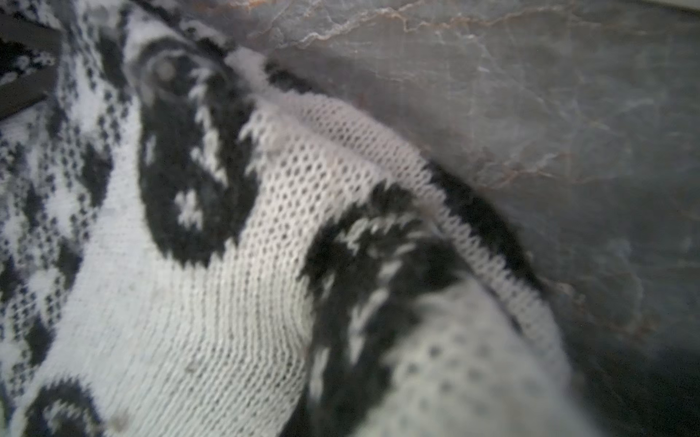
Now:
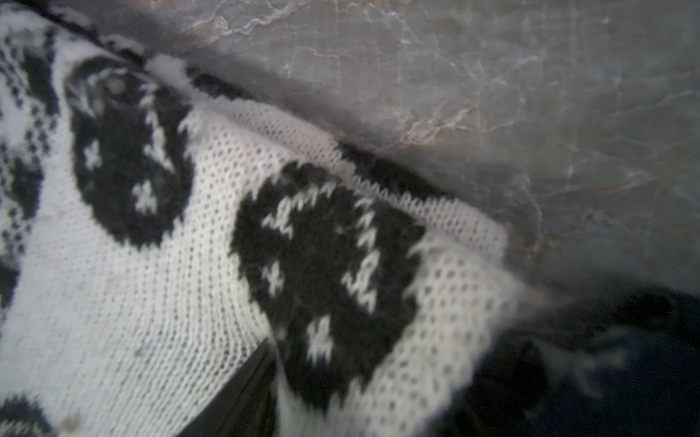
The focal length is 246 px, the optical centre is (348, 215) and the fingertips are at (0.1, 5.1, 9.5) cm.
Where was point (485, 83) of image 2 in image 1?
[580, 125]
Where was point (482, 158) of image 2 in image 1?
[569, 214]
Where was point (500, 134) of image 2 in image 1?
[595, 188]
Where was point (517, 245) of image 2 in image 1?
[606, 321]
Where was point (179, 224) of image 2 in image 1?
[232, 246]
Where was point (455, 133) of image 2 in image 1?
[537, 181]
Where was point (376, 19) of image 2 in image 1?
[449, 42]
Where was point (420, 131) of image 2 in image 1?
[493, 173]
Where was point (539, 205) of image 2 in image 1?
[640, 278]
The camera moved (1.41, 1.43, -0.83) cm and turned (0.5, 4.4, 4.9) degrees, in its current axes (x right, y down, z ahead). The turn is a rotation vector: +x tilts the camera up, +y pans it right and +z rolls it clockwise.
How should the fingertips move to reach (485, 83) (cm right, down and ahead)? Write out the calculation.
In image 1: (580, 125)
Lens distortion: small
Corrected for the turn = (580, 125) rotated by (-0.5, -4.4, -4.9) degrees = (538, 116)
Disparity in x = 538 - 485 = 53 px
Pixels from centre = 538 - 348 = 190 px
Depth = (focal length * move right - pixels from centre * move ahead) / disparity = (246 * 1.41 - 190 * (-0.83)) / 53 = (346.86 - (-157.7)) / 53 = 504.56 / 53 = 9.5 cm
Right of the camera: about 5.3 cm
Down from the camera: about -4.8 cm
Offset = (right, down, depth) - fingertips = (5.3, -4.8, 9.5) - (0.1, 5.1, 9.5) = (5.2, -9.9, 0.0) cm
If I closed now, would that point be between the fingertips? no
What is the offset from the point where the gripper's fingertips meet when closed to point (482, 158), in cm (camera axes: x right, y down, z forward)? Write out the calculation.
In image 1: (569, 214)
Lens distortion: small
Corrected for the turn = (569, 214) rotated by (-0.5, -4.4, -4.9) degrees = (536, 199)
Disparity in x = 536 - 482 = 54 px
Pixels from centre = 536 - 348 = 188 px
Depth = (focal length * move right - pixels from centre * move ahead) / disparity = (246 * 1.41 - 188 * (-0.83)) / 54 = (346.86 - (-156.04)) / 54 = 502.9 / 54 = 9.3 cm
Right of the camera: about 5.1 cm
Down from the camera: about -2.0 cm
Offset = (right, down, depth) - fingertips = (5.1, -2.0, 9.3) - (0.1, 5.1, 9.5) = (5.0, -7.1, -0.2) cm
If I closed now, would that point be between the fingertips? no
